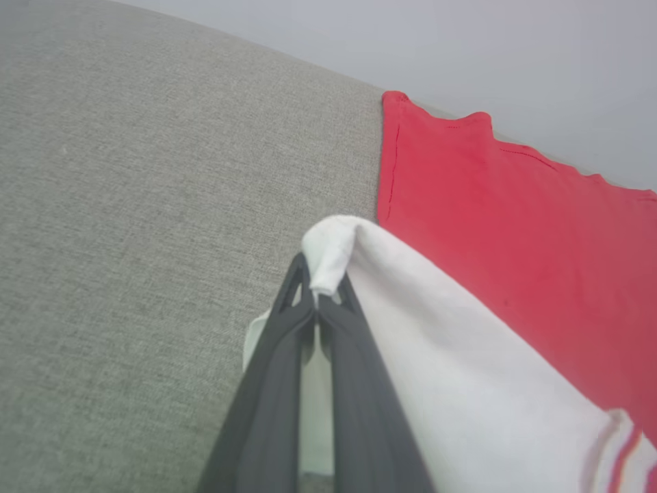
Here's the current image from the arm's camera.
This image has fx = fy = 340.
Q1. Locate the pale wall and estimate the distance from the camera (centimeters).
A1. (549, 61), 46.1 centimetres

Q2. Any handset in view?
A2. No

